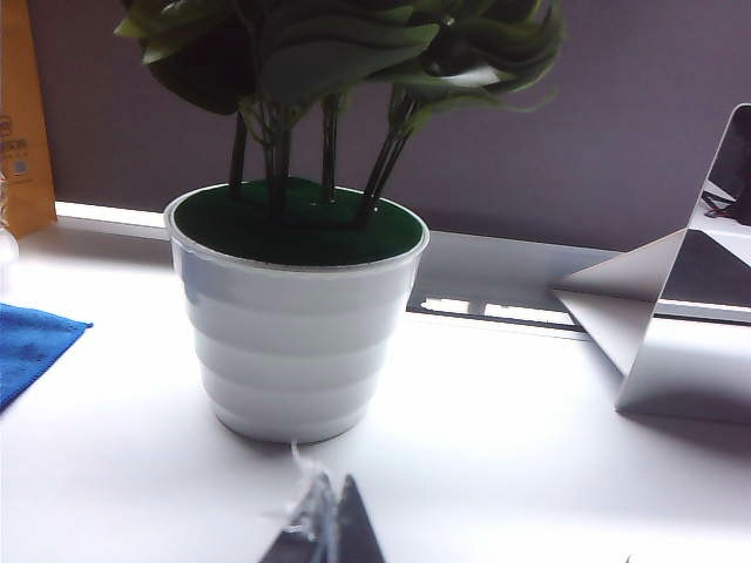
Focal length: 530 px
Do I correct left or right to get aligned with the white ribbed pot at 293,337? left
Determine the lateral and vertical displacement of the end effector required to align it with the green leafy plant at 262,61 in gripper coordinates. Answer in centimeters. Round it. 5 cm left; 5 cm up
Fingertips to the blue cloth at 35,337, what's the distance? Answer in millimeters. 401 mm
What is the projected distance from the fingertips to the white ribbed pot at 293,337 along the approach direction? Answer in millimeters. 175 mm
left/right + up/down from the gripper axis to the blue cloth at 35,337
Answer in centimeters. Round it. 26 cm left; 15 cm down
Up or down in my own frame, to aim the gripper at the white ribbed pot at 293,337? down
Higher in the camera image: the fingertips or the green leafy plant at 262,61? the green leafy plant at 262,61
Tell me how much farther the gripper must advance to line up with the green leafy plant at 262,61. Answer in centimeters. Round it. 19 cm
